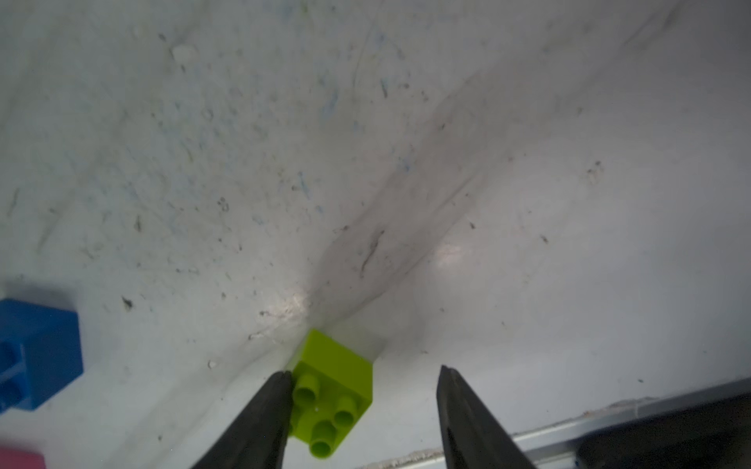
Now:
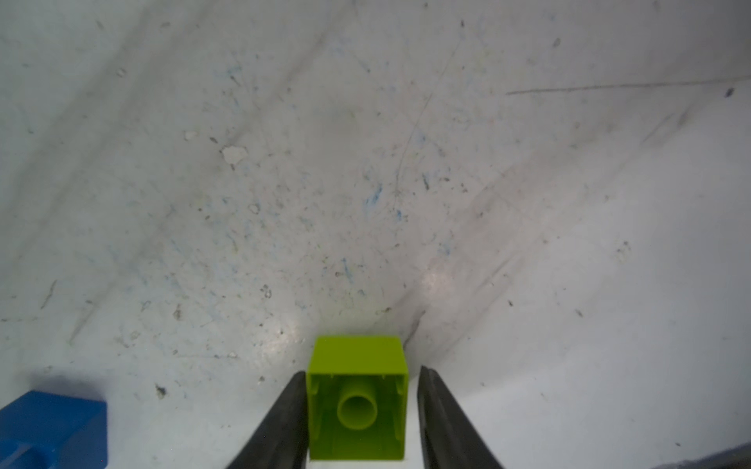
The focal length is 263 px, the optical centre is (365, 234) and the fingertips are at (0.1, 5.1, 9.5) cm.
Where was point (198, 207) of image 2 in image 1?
[151, 112]
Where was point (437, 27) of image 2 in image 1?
out of view
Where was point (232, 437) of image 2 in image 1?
[198, 352]
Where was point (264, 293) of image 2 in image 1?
[221, 206]
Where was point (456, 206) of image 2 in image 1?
[416, 117]
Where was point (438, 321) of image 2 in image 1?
[397, 242]
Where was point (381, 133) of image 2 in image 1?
[336, 31]
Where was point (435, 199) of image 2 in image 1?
[394, 109]
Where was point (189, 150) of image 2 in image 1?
[138, 48]
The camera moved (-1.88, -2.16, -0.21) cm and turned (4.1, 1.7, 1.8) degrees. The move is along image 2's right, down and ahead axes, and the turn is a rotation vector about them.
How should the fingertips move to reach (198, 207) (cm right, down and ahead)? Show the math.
Same point in image 1: (151, 112)
Lens distortion: small, but non-square pixels can throw off triangulation
Depth by eye: about 9.3 cm
Right of the camera = (x - centre x) * depth / focal length = (198 - 365) * 9.3 / 263 = -5.9 cm
Down from the camera = (y - centre y) * depth / focal length = (207 - 234) * 9.3 / 263 = -1.0 cm
Offset = (right, down, depth) - fingertips = (-5.9, -1.0, 9.3) - (0.1, 5.1, 9.5) = (-6.0, -6.1, -0.2) cm
Between the fingers? no
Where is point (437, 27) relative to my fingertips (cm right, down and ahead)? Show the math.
Same point in image 1: out of view, so can't triangulate
Depth by eye: about 8.3 cm
Right of the camera: about 2.3 cm
Down from the camera: about -6.1 cm
Offset = (right, down, depth) - fingertips = (2.3, -6.1, 8.3) - (0.1, 5.1, 9.5) = (2.2, -11.2, -1.2) cm
Between the fingers? no
